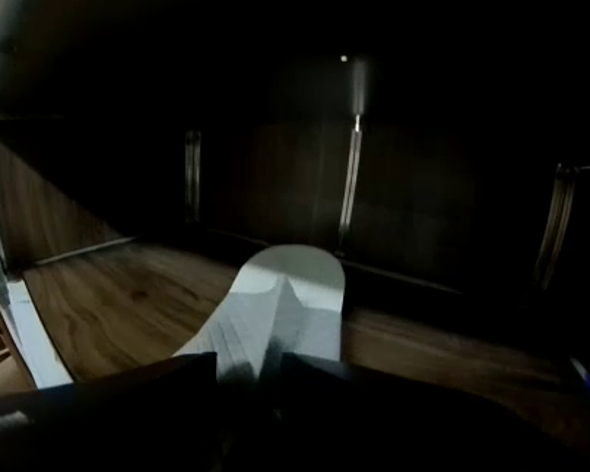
Q1. Of the spot at pixel 244,203 and the spot at pixel 427,262, is the latter farther from the camera?
A1. no

Q2. Which is nearer to us in this shot, the spot at pixel 409,243 or the spot at pixel 386,313?
A2. the spot at pixel 386,313

Q3. Which has the larger depth value, the spot at pixel 361,162 or the spot at pixel 91,344?
A3. the spot at pixel 361,162

Q4. Estimate, in the real 3D scene, the distance from the spot at pixel 244,203 to the spot at pixel 409,243.
A4. 321 mm

Q5. please estimate depth for the spot at pixel 422,351
A5. 183 mm

